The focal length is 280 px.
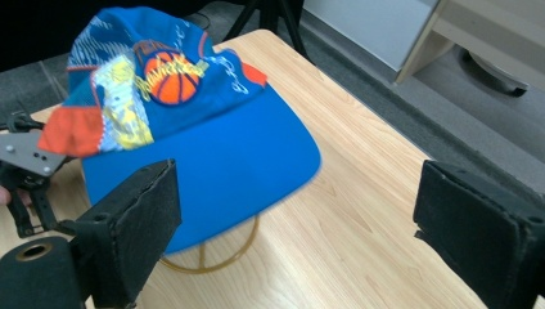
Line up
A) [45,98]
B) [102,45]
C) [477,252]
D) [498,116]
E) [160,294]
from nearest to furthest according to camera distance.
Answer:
1. [477,252]
2. [102,45]
3. [160,294]
4. [45,98]
5. [498,116]

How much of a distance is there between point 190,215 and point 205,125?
0.193 feet

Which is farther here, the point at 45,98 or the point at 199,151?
the point at 45,98

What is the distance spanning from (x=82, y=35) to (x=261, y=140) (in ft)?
0.52

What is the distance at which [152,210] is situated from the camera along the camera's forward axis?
0.244 feet

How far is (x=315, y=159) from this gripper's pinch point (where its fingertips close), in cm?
6.1

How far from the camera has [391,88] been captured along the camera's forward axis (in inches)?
59.31

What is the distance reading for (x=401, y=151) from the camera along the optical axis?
0.49 metres

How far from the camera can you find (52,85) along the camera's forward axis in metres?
1.32

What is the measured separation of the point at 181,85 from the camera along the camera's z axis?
0.548 ft

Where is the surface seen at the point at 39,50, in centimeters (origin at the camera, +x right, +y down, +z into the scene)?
(-109.3, -48.4, 130.2)

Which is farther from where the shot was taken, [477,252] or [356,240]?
[356,240]

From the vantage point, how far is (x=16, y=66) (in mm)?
1278

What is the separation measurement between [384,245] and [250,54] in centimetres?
45.7

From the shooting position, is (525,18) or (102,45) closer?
(102,45)

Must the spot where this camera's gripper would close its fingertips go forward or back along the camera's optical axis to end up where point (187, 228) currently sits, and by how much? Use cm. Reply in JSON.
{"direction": "forward", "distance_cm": 2.2}

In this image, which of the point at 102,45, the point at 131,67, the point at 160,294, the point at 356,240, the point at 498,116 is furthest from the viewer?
the point at 498,116

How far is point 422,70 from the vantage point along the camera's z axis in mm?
1625

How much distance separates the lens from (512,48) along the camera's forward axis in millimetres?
1077

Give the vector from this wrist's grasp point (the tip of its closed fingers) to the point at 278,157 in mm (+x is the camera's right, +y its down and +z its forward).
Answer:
(-5, -4, 51)

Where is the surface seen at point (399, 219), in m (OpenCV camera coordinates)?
(0.188, 0.097, 0.411)

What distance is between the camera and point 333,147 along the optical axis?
1.570 ft

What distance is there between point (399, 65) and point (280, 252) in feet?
4.60

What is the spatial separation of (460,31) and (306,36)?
83.0 centimetres

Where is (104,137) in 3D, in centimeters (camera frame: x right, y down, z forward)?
(-11.0, -1.1, 18.2)

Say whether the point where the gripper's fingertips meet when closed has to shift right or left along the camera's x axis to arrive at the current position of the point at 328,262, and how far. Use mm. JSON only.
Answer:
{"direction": "right", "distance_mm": 66}

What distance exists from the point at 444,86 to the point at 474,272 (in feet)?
5.87
